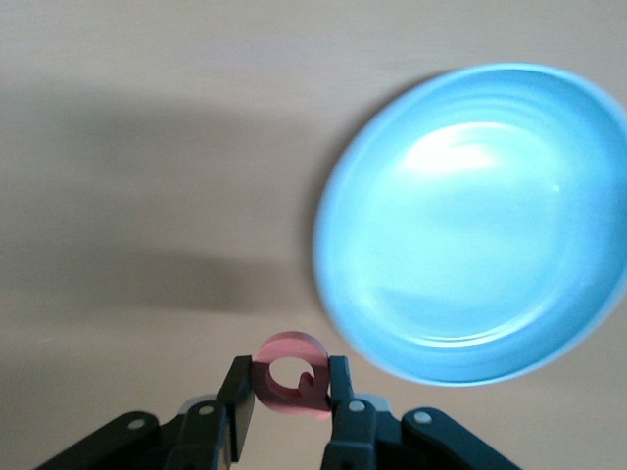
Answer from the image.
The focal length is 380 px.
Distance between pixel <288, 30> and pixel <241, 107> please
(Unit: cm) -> 4.7
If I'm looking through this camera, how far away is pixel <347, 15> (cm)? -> 20.1
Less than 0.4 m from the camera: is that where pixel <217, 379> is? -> Yes
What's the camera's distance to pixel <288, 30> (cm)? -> 20.1
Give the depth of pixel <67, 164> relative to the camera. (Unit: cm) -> 21.2
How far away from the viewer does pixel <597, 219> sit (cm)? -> 23.6
